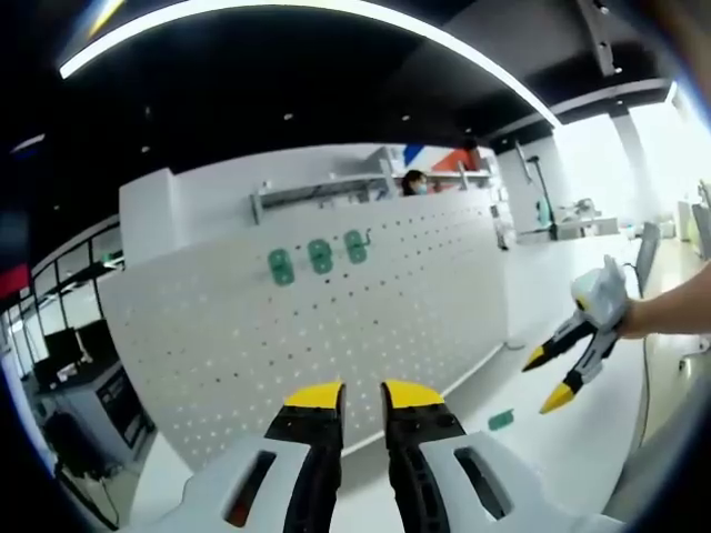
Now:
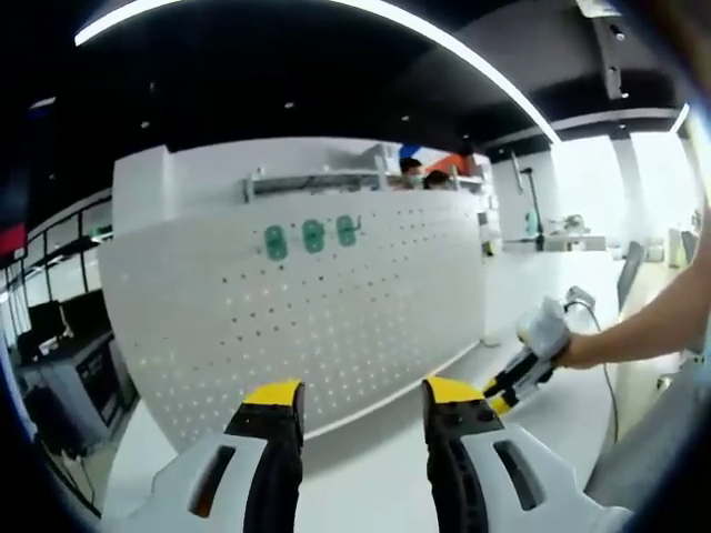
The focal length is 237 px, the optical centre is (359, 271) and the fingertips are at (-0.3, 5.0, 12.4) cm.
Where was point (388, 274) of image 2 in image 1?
[404, 288]
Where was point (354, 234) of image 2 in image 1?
[365, 250]
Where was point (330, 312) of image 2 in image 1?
[346, 334]
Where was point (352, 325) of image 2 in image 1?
[370, 345]
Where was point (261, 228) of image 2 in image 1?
[265, 253]
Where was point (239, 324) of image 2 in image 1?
[251, 354]
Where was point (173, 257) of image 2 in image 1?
[177, 290]
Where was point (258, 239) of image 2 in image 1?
[262, 265]
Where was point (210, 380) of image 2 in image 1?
[227, 411]
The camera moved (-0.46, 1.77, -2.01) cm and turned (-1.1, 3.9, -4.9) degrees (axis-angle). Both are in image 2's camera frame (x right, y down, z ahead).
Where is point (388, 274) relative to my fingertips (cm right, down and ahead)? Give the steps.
In image 1: (404, 288)
Lens distortion: small
With the camera's turn undone = (404, 288) rotated by (1.1, -3.9, 4.9) degrees = (386, 286)
Parallax in y = 286 − 274 = 12 px
Pixels from centre = 286 − 271 = 15 px
Depth = (focal length × move down − pixels from centre × move ahead) / parallax = (237 × 1.77 − 15 × (-2.01)) / 12 = (419.49 − (-30.15)) / 12 = 449.64 / 12 = 37.5 cm
Right of the camera = (x − centre x) × depth / focal length = (388 − 359) × 37.5 / 237 = 4.6 cm
Down from the camera = (y − centre y) × depth / focal length = (274 − 271) × 37.5 / 237 = 0.5 cm
Offset = (right, down, depth) − fingertips = (4.6, 0.5, 37.5) − (-0.3, 5.0, 12.4) = (4.9, -4.5, 25.1) cm
If I closed now, would that point be between the fingertips? no
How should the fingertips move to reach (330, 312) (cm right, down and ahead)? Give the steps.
In image 1: (346, 334)
Lens distortion: small
With the camera's turn undone = (346, 334) rotated by (1.1, -3.9, 4.9) degrees = (325, 328)
Parallax in y = 328 − 312 = 16 px
Pixels from centre = 328 − 271 = 57 px
Depth = (focal length × move down − pixels from centre × move ahead) / parallax = (237 × 1.77 − 57 × (-2.01)) / 16 = (419.49 − (-114.57)) / 16 = 534.06 / 16 = 33.4 cm
Right of the camera = (x − centre x) × depth / focal length = (330 − 359) × 33.4 / 237 = -4.1 cm
Down from the camera = (y − centre y) × depth / focal length = (312 − 271) × 33.4 / 237 = 5.8 cm
Offset = (right, down, depth) − fingertips = (-4.1, 5.8, 33.4) − (-0.3, 5.0, 12.4) = (-3.8, 0.8, 21.0) cm
If I closed now, would that point be between the fingertips? no
